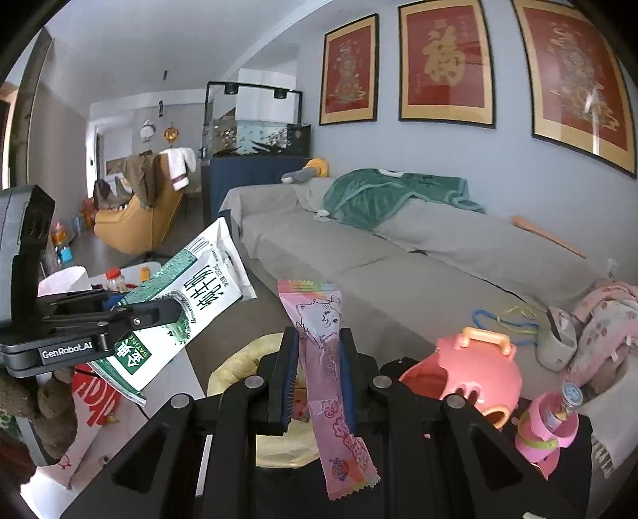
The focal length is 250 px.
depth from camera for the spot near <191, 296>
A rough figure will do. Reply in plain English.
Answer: Roughly 0.17 m from the viewpoint.
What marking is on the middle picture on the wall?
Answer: It has a large gold Chinese character on a red background.
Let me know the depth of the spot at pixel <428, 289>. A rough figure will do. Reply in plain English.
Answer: I'd estimate 0.89 m.
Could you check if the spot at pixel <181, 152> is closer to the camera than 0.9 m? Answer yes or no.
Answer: no
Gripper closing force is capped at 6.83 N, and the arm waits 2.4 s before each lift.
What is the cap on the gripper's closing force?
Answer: 6.83 N
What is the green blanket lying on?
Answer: The grey sofa
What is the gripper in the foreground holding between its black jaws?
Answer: It is holding a long, narrow pink packet.
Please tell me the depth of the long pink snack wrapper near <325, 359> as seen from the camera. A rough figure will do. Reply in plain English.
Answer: Looks like 0.12 m.
